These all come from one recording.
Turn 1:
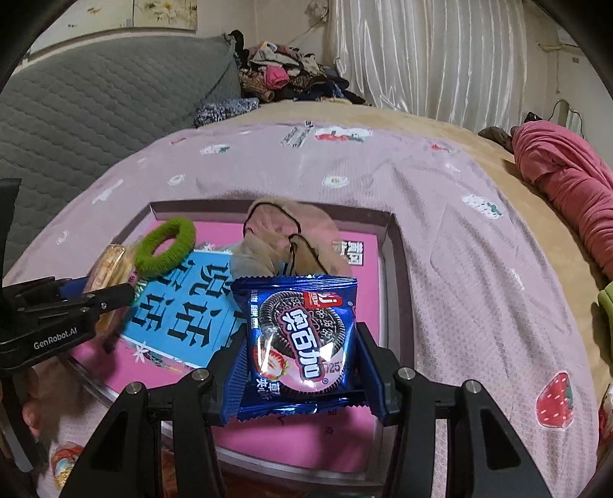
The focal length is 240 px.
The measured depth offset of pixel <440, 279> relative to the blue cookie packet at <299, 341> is 3.6 inches.
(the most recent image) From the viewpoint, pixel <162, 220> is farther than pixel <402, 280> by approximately 3.9 inches.
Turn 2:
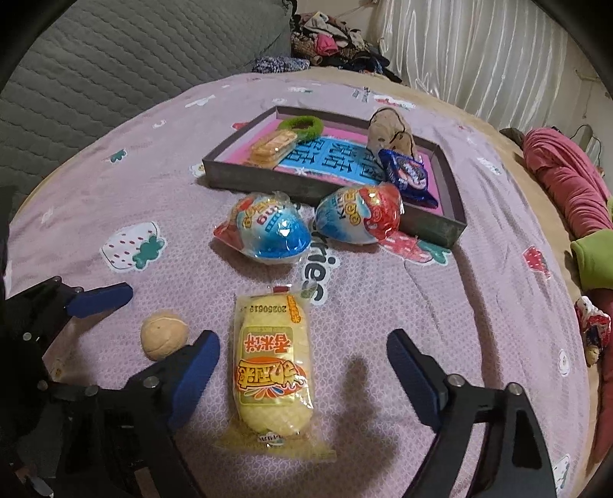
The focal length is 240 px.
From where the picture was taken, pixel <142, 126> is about 14.1 inches away.
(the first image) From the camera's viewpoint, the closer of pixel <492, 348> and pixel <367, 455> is pixel <367, 455>.
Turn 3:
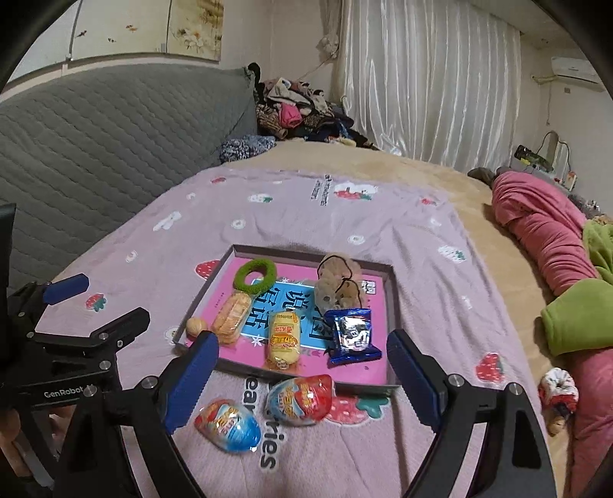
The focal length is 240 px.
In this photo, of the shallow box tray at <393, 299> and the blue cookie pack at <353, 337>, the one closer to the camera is the blue cookie pack.
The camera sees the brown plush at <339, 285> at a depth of 13.4 inches.
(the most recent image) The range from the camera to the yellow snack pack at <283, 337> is 11.5 inches.
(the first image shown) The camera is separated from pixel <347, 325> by 4.2 inches.
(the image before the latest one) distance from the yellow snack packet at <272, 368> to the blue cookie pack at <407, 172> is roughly 10.0 inches
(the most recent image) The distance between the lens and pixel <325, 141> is 62.2 inches.
